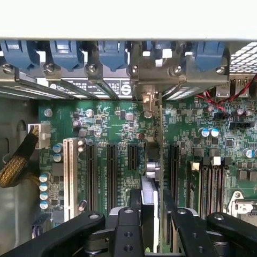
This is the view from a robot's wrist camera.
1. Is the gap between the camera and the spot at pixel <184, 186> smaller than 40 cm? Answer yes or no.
yes
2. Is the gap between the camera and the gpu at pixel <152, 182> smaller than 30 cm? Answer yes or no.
yes
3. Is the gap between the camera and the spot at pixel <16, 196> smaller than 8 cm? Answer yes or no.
no
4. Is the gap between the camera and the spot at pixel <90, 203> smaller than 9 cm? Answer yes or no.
no
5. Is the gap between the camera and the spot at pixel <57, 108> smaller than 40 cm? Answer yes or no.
yes
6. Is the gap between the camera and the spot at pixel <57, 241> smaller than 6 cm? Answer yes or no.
no
